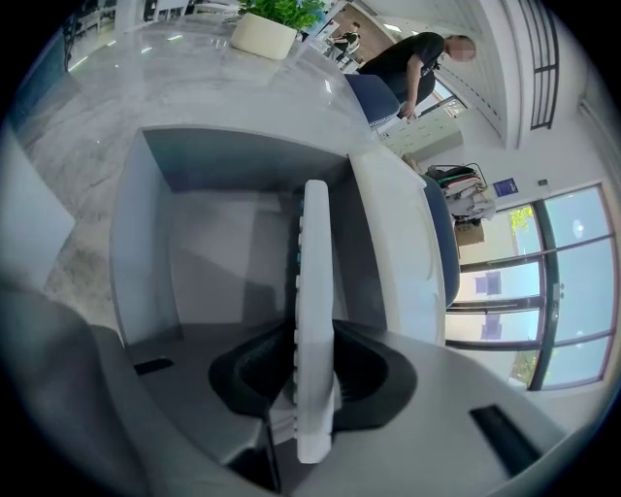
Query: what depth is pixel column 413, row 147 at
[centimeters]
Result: Approx. 245.3cm.
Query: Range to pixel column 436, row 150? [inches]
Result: Approx. 89.8in.
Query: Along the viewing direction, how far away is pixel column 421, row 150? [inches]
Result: Approx. 94.1in.
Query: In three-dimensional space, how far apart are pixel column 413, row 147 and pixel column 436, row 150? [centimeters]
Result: Approx. 51.6cm.
